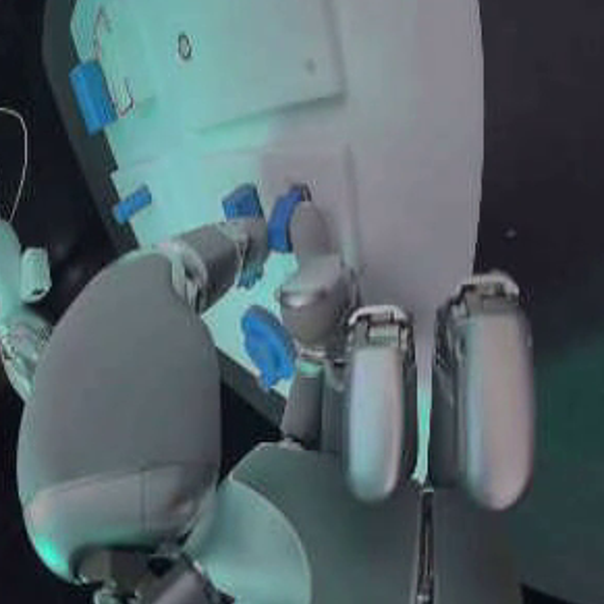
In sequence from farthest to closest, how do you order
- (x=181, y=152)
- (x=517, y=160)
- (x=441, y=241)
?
(x=181, y=152) → (x=441, y=241) → (x=517, y=160)

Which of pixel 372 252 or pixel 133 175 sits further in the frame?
pixel 133 175

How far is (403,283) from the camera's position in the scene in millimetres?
129

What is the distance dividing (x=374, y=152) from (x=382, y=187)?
12mm

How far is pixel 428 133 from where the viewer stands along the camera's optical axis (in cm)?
8.9

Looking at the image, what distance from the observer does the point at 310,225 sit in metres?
0.122

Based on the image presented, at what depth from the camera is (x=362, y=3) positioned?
7.5cm

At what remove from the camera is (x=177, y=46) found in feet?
0.406

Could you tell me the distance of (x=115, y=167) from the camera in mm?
308

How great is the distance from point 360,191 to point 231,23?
8.5cm

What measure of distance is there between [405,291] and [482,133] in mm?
67

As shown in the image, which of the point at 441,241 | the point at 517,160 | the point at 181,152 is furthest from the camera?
the point at 181,152

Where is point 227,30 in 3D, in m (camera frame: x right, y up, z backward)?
(-0.032, 0.100, -0.102)

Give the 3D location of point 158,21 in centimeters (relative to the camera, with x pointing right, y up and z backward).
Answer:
(-8.3, 13.6, -12.2)

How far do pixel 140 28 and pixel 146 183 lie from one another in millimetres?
124

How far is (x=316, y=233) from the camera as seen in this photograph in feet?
0.400

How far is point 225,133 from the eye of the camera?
0.148 metres

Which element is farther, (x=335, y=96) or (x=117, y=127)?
(x=117, y=127)

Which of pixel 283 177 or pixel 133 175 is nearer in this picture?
pixel 283 177

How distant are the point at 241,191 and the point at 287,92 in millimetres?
54

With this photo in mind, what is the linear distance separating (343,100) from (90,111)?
0.260 metres

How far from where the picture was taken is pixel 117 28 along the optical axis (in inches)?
5.13

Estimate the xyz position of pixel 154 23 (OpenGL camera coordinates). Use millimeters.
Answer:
(-88, 138, -125)
